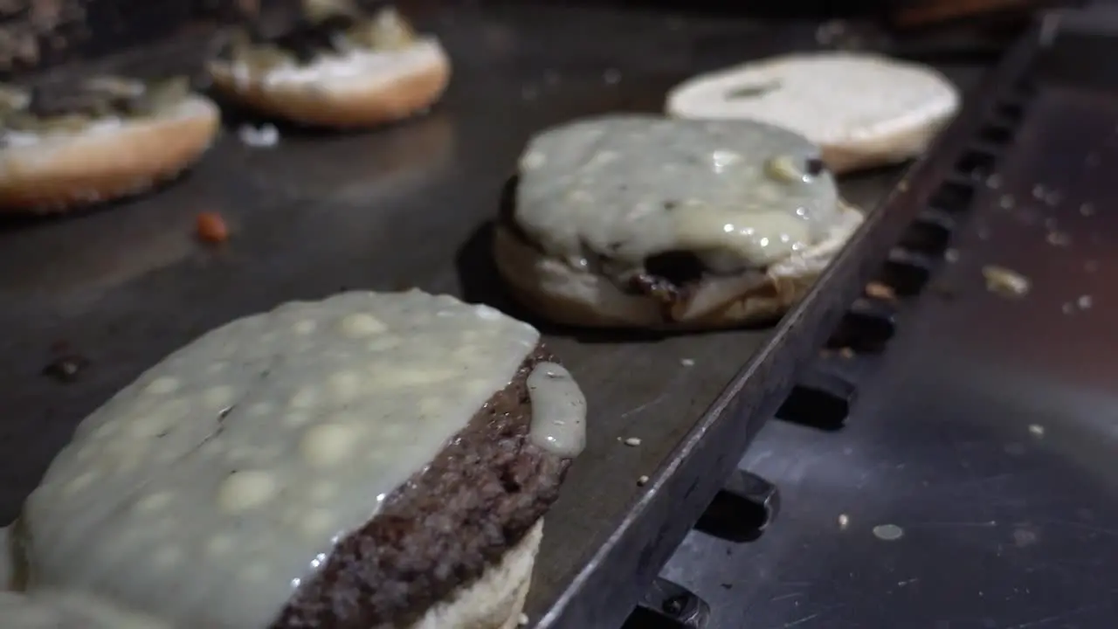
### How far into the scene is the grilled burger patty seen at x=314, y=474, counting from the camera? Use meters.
0.319

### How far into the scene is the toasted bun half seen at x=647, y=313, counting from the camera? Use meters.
0.417

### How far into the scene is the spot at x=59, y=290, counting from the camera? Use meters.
0.465

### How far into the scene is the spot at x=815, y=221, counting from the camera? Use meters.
0.429

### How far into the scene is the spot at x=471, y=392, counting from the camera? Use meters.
0.344

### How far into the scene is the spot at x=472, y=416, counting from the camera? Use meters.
0.339

